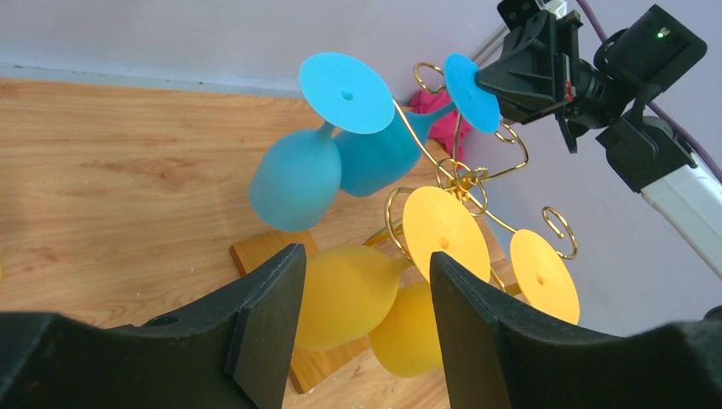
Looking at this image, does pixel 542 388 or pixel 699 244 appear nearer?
pixel 542 388

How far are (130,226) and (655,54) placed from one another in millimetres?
598

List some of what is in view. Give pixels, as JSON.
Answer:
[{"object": "yellow glasses", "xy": [350, 294]}]

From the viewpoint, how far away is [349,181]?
16.14 inches

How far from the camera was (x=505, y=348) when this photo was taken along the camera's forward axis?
0.066m

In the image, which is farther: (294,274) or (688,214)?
(688,214)

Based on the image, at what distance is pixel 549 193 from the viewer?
0.853 meters

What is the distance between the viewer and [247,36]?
23.04 inches

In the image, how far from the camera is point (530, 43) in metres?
0.347

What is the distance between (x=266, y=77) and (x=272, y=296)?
0.666 metres

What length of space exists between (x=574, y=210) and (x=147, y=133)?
0.839m

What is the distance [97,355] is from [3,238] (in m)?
0.478

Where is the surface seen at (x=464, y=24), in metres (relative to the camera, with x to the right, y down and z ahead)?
(0.211, -0.401, 0.796)

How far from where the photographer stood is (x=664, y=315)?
72.4 centimetres

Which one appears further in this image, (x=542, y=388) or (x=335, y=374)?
(x=335, y=374)

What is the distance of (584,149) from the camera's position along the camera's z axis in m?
0.786

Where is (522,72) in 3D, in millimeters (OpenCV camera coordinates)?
(147, -129, 346)

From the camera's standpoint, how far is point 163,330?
2.47 inches
